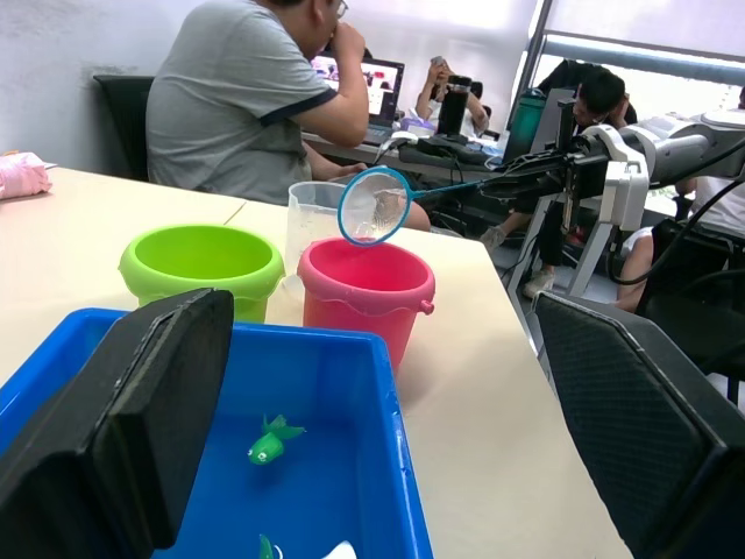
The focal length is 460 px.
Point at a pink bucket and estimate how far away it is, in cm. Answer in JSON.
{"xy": [387, 273], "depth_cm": 41.4}
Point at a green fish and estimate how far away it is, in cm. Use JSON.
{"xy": [268, 448], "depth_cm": 26.3}
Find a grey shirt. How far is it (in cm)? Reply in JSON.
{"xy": [231, 84], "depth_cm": 90.9}
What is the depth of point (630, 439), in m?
0.068
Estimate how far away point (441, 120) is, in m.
1.401
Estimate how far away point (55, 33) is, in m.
0.812
